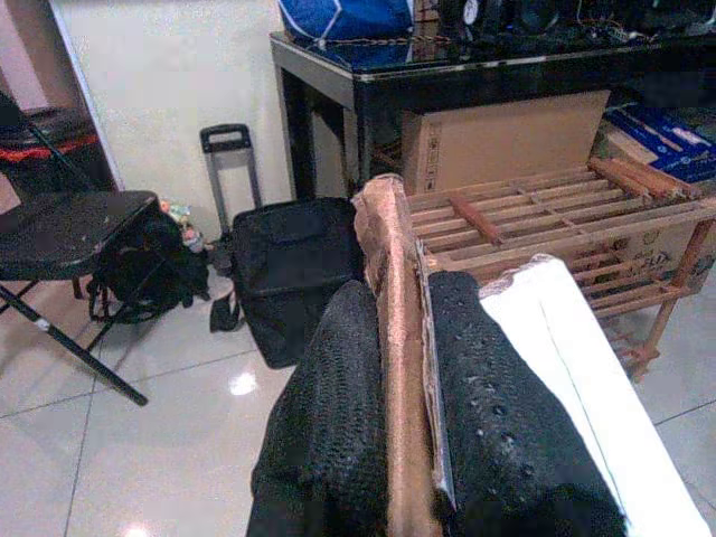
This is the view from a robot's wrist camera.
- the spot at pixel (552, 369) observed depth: 12.4 centimeters.
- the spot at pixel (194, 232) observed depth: 136.3 centimeters.
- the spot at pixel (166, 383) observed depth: 107.6 centimeters.
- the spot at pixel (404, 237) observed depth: 9.5 centimeters.
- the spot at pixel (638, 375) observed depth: 101.5 centimeters.
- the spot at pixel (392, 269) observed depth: 8.4 centimeters.
